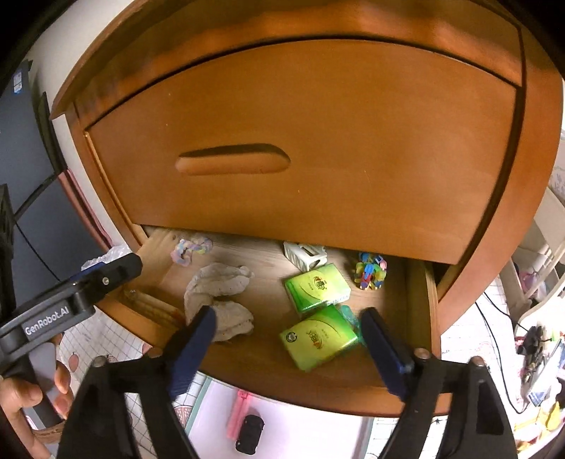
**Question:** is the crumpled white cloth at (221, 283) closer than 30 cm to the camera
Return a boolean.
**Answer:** true

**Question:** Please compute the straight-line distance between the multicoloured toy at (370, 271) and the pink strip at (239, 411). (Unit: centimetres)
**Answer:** 30.2

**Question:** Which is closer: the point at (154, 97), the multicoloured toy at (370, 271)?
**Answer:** point at (154, 97)

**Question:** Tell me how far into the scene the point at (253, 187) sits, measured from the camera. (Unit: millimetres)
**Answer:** 152

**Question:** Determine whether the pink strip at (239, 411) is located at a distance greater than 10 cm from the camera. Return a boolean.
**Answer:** true

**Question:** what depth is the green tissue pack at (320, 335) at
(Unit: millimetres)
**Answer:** 186

